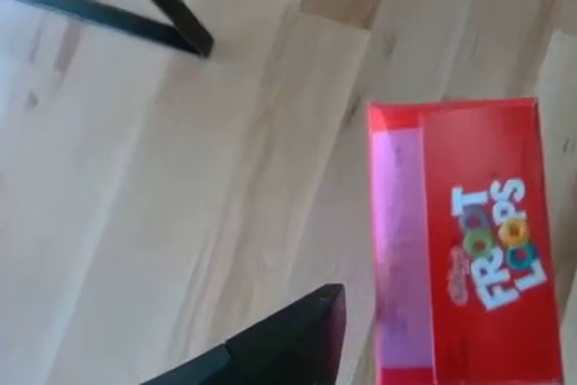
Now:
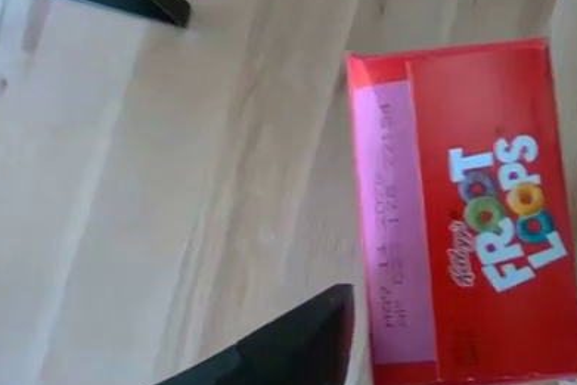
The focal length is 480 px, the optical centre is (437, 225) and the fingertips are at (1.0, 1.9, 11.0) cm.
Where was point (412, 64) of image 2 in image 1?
[423, 114]
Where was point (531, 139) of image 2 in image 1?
[521, 182]
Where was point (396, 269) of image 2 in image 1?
[402, 286]
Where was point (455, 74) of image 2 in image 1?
[459, 125]
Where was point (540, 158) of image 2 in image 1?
[527, 198]
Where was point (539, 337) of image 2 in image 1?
[521, 350]
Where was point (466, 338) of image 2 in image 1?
[459, 348]
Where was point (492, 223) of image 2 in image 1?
[485, 251]
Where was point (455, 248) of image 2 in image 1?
[453, 270]
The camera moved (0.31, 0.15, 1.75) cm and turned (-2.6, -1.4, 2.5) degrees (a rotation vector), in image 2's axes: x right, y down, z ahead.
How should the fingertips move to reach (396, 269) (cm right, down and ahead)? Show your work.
In image 1: (402, 286)
Lens distortion: small
Corrected for the turn = (402, 286) rotated by (2.6, 1.4, -2.5) degrees = (416, 265)
Parallax in x = 416 - 396 = 20 px
Pixels from centre = 416 - 437 = -21 px
Depth = (focal length * move right - pixels from centre * move ahead) / parallax = (480 * 0.31 - (-21) * 1.75) / 20 = (148.8 - (-36.75)) / 20 = 185.55 / 20 = 9.3 cm
Right of the camera = (x - centre x) * depth / focal length = (396 - 437) * 9.3 / 480 = -0.8 cm
Down from the camera = (y - centre y) * depth / focal length = (269 - 225) * 9.3 / 480 = 0.9 cm
Offset = (right, down, depth) - fingertips = (-0.8, 0.9, 9.3) - (1.0, 1.9, 11.0) = (-1.8, -1.0, -1.7) cm
Between the fingers? maybe
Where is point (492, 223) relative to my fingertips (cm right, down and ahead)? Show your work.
In image 1: (485, 251)
Lens distortion: small
Corrected for the turn = (485, 251) rotated by (2.6, 1.4, -2.5) degrees = (497, 227)
Parallax in x = 497 - 492 = 5 px, too small to triangulate
Estimated depth ~ 9.4 cm
Right of the camera = (x - centre x) * depth / focal length = (492 - 437) * 9.4 / 480 = 1.1 cm
Down from the camera = (y - centre y) * depth / focal length = (223 - 225) * 9.4 / 480 = 0.0 cm
Offset = (right, down, depth) - fingertips = (1.1, 0.0, 9.4) - (1.0, 1.9, 11.0) = (0.1, -1.9, -1.6) cm
Between the fingers? no
